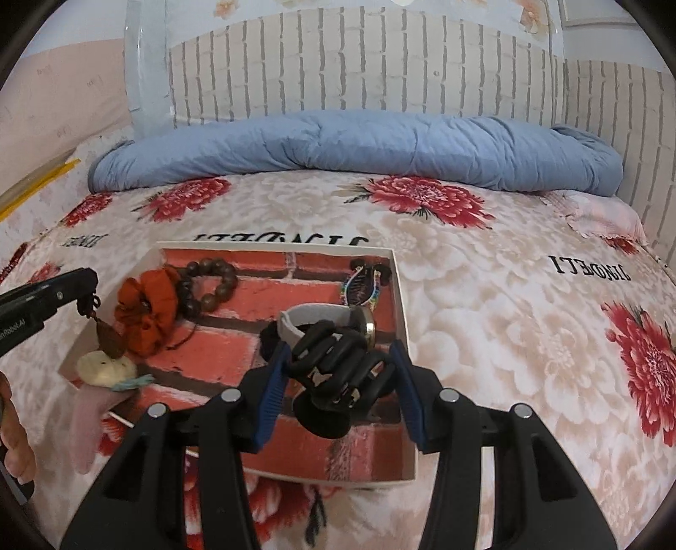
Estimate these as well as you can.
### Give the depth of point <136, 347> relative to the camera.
181 mm

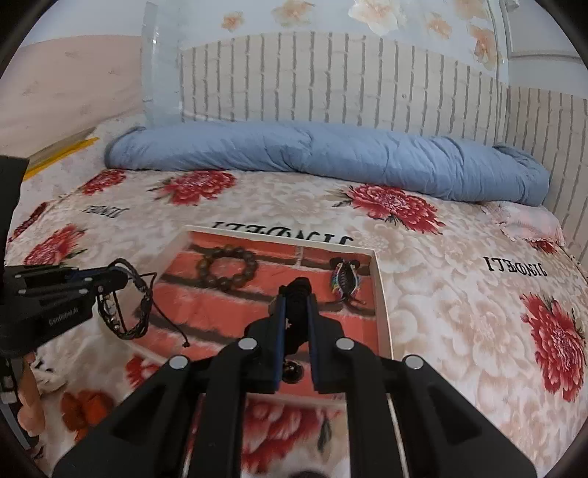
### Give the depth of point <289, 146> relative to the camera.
675 mm

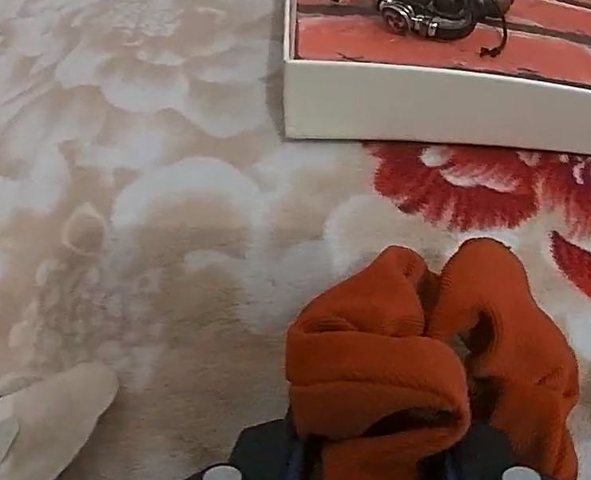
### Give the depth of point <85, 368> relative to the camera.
127 mm

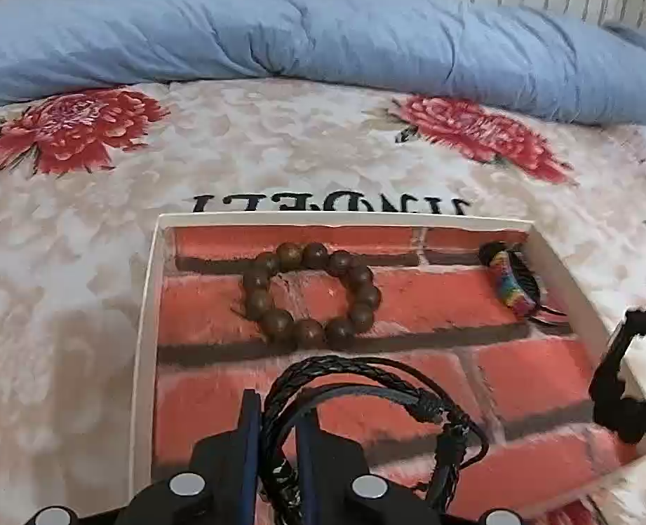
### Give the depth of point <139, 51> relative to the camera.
558 mm

